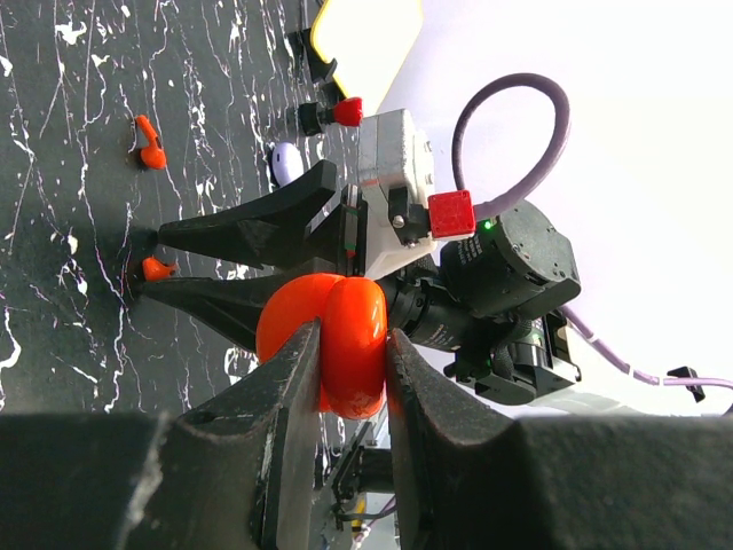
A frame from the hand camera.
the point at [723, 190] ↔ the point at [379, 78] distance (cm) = 59.9
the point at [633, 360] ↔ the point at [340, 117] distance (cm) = 66.8
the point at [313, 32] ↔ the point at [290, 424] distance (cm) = 55.2
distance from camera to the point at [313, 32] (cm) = 53.0
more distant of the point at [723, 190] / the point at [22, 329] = point at [723, 190]
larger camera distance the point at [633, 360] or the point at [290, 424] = point at [633, 360]
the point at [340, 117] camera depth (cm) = 55.5
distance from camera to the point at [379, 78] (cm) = 74.4
